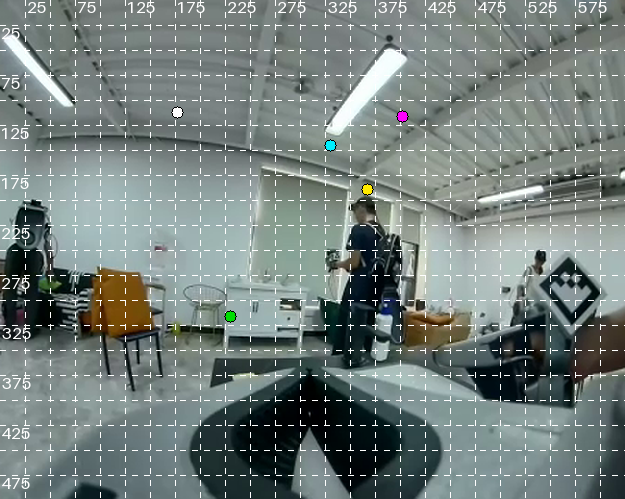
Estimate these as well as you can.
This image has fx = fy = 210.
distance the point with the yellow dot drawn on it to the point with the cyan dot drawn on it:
1.16 m
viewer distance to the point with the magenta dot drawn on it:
1.94 m
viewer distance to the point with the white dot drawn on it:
2.26 m
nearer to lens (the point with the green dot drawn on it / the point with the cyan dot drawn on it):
the point with the green dot drawn on it
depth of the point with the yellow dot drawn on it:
3.84 m
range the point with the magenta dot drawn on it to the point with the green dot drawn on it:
2.96 m
